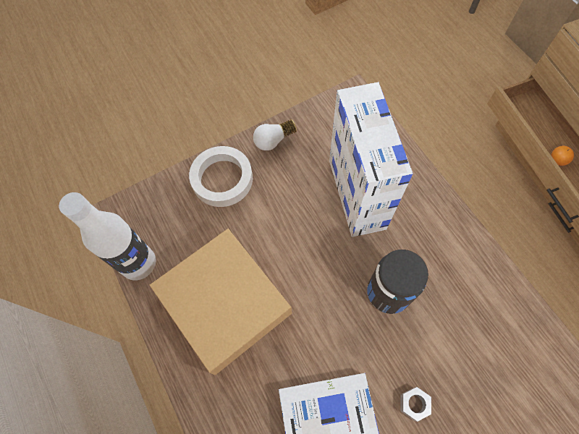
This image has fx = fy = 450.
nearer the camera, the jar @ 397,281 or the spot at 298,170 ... The jar @ 397,281
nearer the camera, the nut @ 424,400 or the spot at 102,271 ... The nut @ 424,400
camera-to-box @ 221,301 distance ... 662mm
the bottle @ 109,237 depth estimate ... 590mm
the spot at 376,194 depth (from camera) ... 610mm
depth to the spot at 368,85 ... 629mm
